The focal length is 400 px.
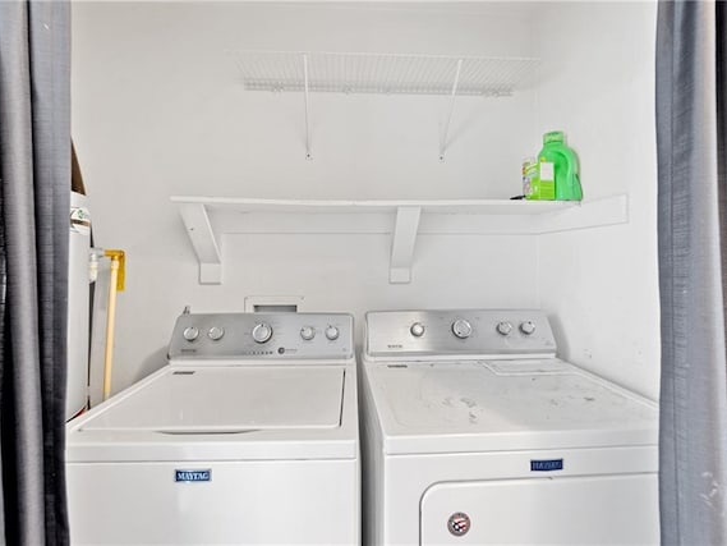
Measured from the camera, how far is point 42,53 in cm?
70

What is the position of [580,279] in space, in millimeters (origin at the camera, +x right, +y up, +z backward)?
(851, -25, -1577)

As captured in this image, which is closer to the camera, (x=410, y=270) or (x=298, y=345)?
(x=298, y=345)

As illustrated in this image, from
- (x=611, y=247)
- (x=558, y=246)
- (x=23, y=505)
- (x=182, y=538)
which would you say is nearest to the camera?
(x=23, y=505)

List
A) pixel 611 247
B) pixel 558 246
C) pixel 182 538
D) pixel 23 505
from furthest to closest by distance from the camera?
pixel 558 246 → pixel 611 247 → pixel 182 538 → pixel 23 505

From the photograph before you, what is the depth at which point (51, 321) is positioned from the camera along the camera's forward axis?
28.6 inches

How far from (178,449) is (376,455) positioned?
459mm

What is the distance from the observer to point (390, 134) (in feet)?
6.34

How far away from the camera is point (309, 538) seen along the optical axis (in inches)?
34.4

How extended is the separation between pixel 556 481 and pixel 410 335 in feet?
2.60

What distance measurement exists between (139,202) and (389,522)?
5.57 feet

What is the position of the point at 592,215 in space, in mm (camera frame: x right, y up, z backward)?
(845, 213, -1487)

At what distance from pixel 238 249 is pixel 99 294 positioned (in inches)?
22.9

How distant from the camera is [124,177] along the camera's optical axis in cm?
183

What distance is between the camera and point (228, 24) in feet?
6.19

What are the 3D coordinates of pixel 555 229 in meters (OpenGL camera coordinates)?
(0.84, 0.19, -1.76)

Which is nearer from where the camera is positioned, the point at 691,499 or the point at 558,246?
the point at 691,499

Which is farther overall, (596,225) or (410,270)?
(410,270)

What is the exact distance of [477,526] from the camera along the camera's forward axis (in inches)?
35.3

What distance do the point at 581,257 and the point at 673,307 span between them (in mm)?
872

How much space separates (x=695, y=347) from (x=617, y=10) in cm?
124

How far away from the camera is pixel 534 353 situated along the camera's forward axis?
1623mm

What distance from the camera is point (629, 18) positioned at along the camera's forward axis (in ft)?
4.27
